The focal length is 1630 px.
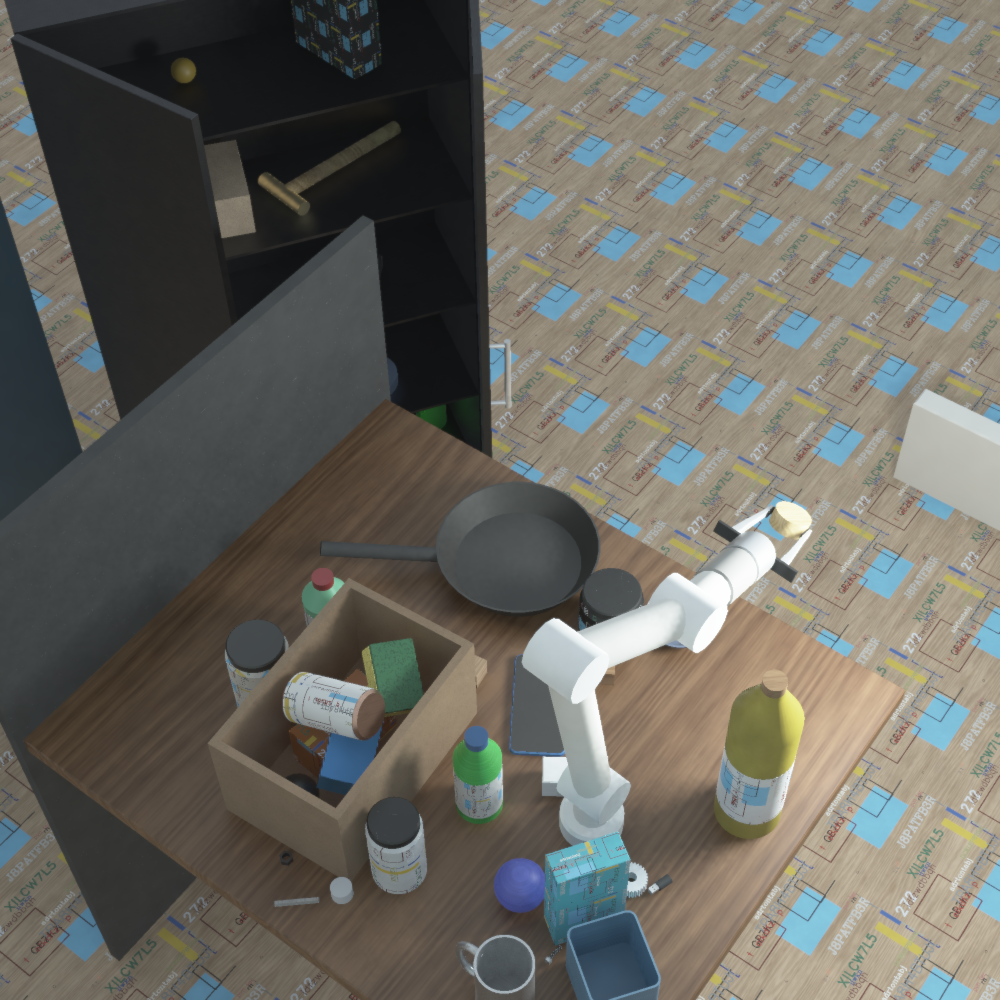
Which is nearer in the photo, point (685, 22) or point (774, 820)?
point (774, 820)

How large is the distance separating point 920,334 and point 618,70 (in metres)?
1.18

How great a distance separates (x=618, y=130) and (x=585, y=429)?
1.03 meters

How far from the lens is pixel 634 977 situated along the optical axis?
78.75 inches

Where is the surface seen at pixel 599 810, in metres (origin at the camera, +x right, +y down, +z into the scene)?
(0.123, 0.385, 2.022)

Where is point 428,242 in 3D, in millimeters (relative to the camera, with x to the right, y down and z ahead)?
(-138, -498, 3153)

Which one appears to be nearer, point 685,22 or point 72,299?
point 72,299

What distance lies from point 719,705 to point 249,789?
0.65m

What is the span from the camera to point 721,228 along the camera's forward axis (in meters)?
3.93

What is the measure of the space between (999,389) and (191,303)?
6.248ft

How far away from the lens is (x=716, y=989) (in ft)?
8.97

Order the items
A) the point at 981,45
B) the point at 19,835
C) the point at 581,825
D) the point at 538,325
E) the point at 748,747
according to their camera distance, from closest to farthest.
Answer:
the point at 748,747 → the point at 581,825 → the point at 19,835 → the point at 538,325 → the point at 981,45

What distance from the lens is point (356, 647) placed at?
227.3 cm

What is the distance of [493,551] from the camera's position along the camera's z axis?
7.924 feet

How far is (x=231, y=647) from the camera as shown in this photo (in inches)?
84.26

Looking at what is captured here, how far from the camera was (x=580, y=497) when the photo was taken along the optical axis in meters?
3.41

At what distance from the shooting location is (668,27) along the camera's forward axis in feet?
14.58

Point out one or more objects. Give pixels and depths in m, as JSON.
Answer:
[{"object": "cap", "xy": [341, 890], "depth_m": 2.060}, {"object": "box", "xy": [585, 883], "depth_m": 1.921}]
